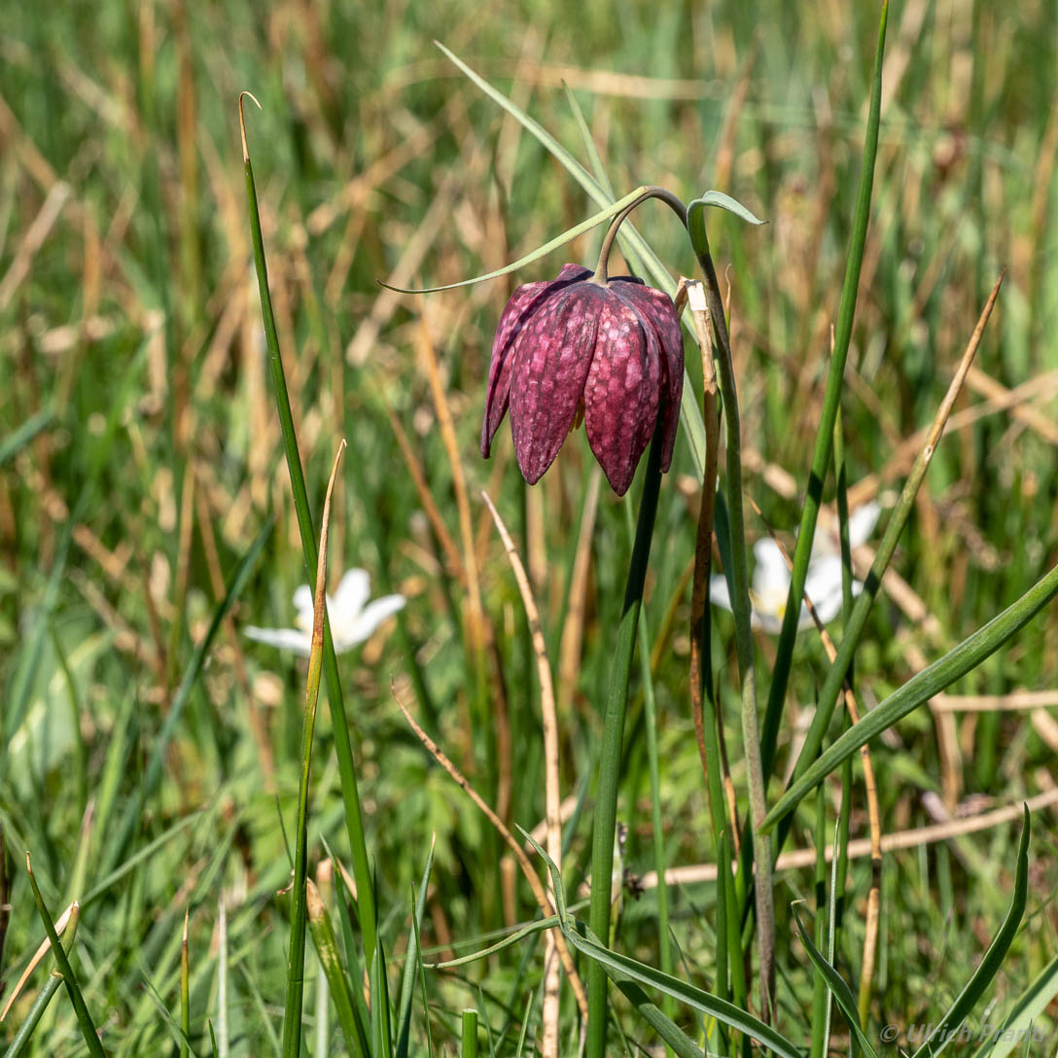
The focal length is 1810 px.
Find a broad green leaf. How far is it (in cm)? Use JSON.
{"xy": [628, 244], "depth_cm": 29.1}
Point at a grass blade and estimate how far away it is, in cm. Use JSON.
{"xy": [309, 572], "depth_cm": 26.4}
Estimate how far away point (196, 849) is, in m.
0.406
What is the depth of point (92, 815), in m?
0.386
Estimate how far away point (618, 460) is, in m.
0.252
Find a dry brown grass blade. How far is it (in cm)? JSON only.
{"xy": [706, 521], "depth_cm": 27.9}
